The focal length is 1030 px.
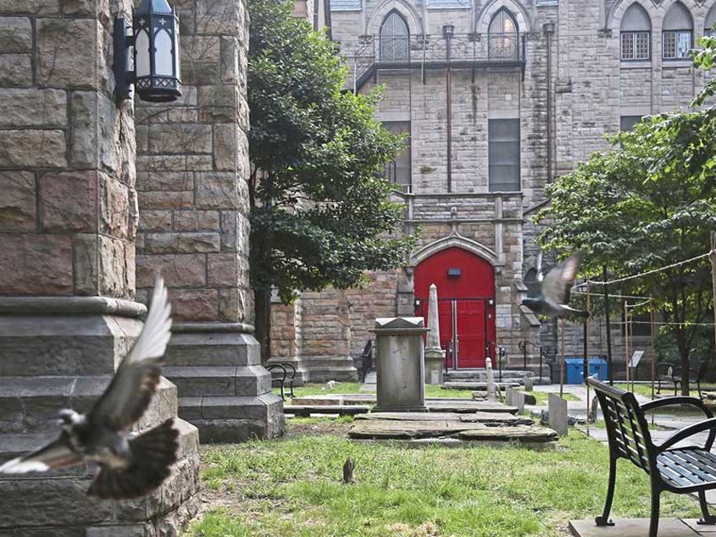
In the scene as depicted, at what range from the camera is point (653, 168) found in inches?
554

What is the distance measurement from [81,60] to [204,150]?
18.0 ft

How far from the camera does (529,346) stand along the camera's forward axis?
35471mm

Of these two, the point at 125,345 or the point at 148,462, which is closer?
the point at 148,462

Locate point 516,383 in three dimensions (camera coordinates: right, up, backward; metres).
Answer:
(4.35, -3.14, -28.05)

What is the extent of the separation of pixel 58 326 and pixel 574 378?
29.9 m

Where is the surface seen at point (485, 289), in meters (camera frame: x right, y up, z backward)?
(4.47, -0.73, -35.99)

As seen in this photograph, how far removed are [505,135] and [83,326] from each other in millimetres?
35220

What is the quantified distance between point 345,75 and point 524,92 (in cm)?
2089

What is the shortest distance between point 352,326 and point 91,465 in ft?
98.0

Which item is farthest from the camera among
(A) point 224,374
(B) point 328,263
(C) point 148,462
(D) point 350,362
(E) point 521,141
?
(E) point 521,141

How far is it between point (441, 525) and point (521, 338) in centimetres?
2918

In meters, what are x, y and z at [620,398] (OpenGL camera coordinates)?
(1.56, -0.77, -6.07)

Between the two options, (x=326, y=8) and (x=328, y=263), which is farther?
(x=326, y=8)

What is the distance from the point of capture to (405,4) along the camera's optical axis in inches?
1595

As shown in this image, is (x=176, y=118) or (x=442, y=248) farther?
(x=442, y=248)

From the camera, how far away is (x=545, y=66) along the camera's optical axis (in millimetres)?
39802

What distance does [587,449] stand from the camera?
11643 millimetres

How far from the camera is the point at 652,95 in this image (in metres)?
39.5

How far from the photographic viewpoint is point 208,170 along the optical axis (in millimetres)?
11526

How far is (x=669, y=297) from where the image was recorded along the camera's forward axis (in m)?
22.4

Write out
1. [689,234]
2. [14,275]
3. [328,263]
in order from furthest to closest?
[689,234] > [328,263] > [14,275]

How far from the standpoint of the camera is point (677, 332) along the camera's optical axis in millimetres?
21899
